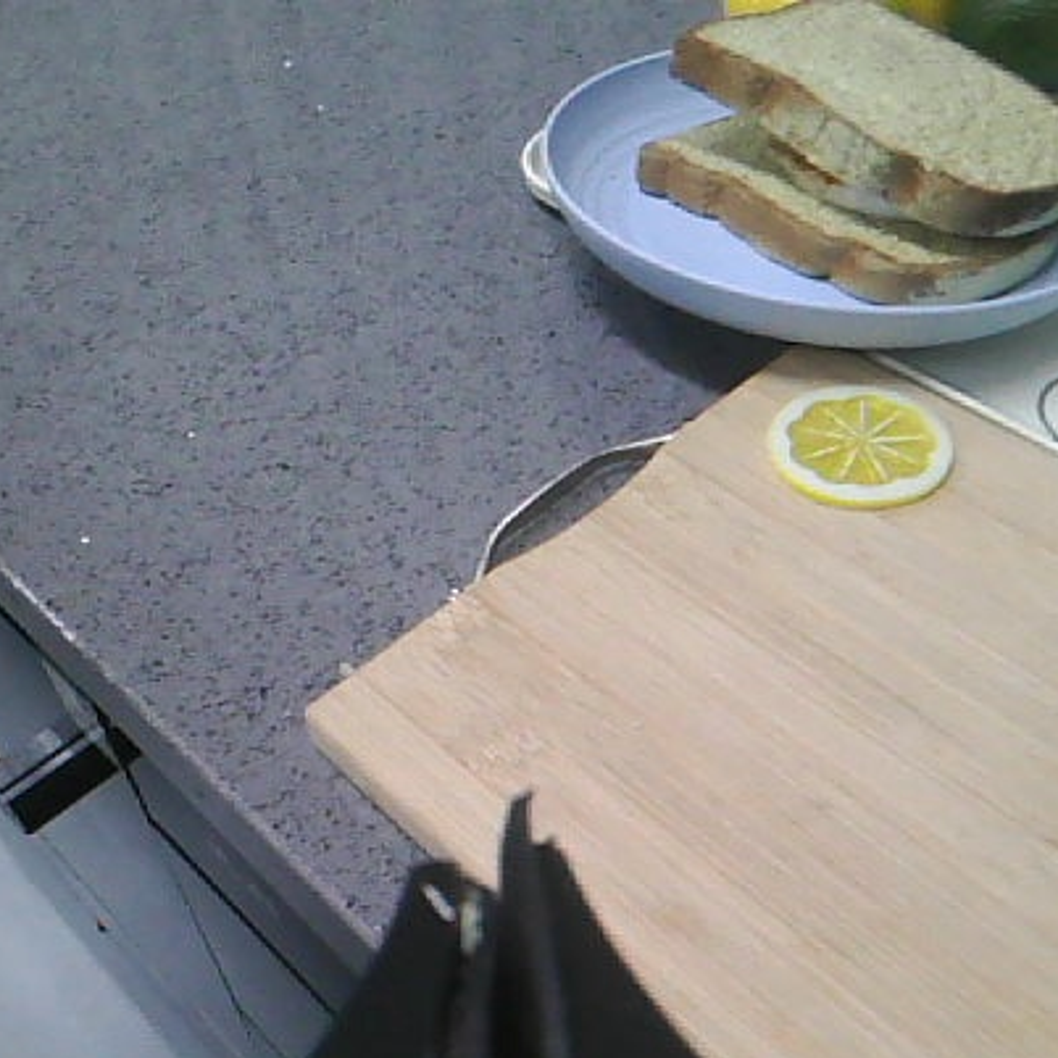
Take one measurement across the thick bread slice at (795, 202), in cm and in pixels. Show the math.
Physical size ≈ 15.3 cm
Edges: (642, 146), (1015, 284)
Apparent size = √((1015 − 642)² + (284 − 146)²) = 398 px
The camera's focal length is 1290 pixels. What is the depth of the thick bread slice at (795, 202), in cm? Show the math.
Depth = focal length × physical size ÷ apparent size = 1290 × 15.3 ÷ 398 = 49.6 cm
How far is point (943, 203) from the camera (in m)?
0.443
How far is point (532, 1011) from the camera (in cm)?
8.6
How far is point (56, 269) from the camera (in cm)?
55.5
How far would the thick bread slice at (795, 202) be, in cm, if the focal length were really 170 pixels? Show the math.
Depth = focal length × physical size ÷ apparent size = 170 × 15.3 ÷ 398 = 6.5 cm
